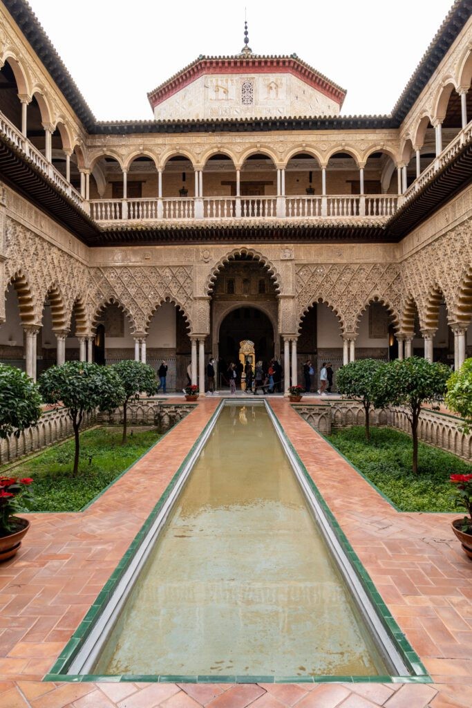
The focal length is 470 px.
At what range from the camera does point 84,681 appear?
7.03 ft

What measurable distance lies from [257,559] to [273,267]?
12.7 metres

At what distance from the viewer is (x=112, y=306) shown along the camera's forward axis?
58.2 ft

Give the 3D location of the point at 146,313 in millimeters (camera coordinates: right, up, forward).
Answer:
(-2948, 1337, 15531)

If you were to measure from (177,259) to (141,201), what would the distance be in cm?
246

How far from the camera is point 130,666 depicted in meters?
2.38

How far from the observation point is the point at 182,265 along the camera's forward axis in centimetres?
1545

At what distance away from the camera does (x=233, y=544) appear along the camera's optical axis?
3908 mm

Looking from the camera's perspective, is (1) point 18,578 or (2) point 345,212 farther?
(2) point 345,212

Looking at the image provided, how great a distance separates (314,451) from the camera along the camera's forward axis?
7086 millimetres

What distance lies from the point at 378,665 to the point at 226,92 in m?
19.0

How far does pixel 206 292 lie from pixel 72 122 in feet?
20.9

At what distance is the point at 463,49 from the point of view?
10.1m

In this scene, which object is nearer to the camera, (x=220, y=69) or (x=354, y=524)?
(x=354, y=524)

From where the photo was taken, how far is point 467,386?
14.6 ft

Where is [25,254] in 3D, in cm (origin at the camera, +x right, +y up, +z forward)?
(-495, 234, 1102)

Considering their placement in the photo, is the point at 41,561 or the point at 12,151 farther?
the point at 12,151

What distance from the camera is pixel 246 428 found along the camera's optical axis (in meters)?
9.80

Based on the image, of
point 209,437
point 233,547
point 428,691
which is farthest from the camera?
point 209,437

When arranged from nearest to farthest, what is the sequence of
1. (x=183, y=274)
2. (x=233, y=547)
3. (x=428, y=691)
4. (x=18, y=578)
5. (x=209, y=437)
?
(x=428, y=691)
(x=18, y=578)
(x=233, y=547)
(x=209, y=437)
(x=183, y=274)

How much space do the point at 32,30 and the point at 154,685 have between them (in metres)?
12.5

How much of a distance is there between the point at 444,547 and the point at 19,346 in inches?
572

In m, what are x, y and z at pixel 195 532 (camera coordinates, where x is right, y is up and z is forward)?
(-0.36, -1.58, 4.16)
